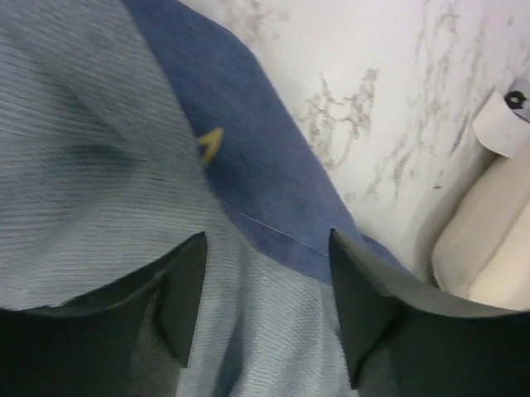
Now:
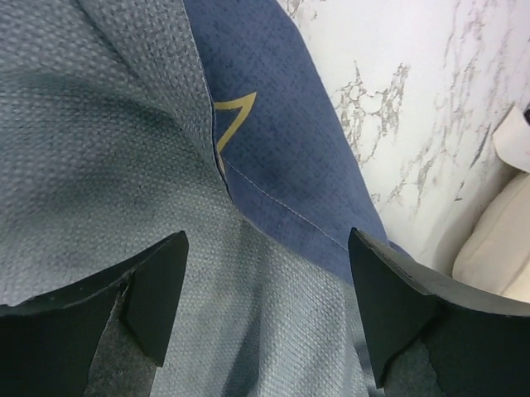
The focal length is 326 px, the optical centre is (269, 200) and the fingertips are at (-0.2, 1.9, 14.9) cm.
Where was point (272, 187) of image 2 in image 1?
[249, 207]
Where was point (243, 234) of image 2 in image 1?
[220, 246]
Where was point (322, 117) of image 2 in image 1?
[288, 139]
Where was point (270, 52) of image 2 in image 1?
[229, 87]
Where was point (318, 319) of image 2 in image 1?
[297, 318]
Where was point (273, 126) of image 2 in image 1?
[242, 154]
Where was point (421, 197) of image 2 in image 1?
[399, 190]
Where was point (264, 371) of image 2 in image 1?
[247, 366]
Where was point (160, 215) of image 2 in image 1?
[139, 239]
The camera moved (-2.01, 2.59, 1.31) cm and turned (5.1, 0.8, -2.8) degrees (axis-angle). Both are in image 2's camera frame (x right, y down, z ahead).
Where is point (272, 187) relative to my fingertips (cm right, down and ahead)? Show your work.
In image 1: (249, 207)
Lens distortion: small
Corrected for the turn = (249, 207) rotated by (-5.1, -0.8, 2.8) degrees = (243, 235)
Disparity in y = 235 - 187 = 48 px
Pixels from centre = 235 - 200 = 35 px
Depth = (focal length * move down - pixels from centre * move ahead) / disparity = (326 * 2.59 - 35 * 1.31) / 48 = (844.34 - 45.85) / 48 = 798.49 / 48 = 16.6 cm
Right of the camera = (x - centre x) * depth / focal length = (272 - 269) * 16.6 / 326 = 0.2 cm
Down from the camera = (y - centre y) * depth / focal length = (187 - 200) * 16.6 / 326 = -0.7 cm
Offset = (right, down, depth) - fingertips = (0.2, -0.7, 16.6) - (-0.2, 1.9, 14.9) = (0.4, -2.6, 1.7) cm
Between the fingers? no
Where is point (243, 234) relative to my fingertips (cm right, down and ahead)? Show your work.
In image 1: (220, 246)
Lens distortion: small
Corrected for the turn = (220, 246) rotated by (-5.1, -0.8, 2.8) degrees = (212, 274)
Disparity in y = 274 - 234 = 40 px
Pixels from centre = 274 - 200 = 74 px
Depth = (focal length * move down - pixels from centre * move ahead) / disparity = (326 * 2.59 - 74 * 1.31) / 40 = (844.34 - 96.94) / 40 = 747.4 / 40 = 18.7 cm
Right of the camera = (x - centre x) * depth / focal length = (243 - 269) * 18.7 / 326 = -1.5 cm
Down from the camera = (y - centre y) * depth / focal length = (234 - 200) * 18.7 / 326 = 2.0 cm
Offset = (right, down, depth) - fingertips = (-1.5, 2.0, 18.7) - (-0.2, 1.9, 14.9) = (-1.3, 0.1, 3.8) cm
Between the fingers? no
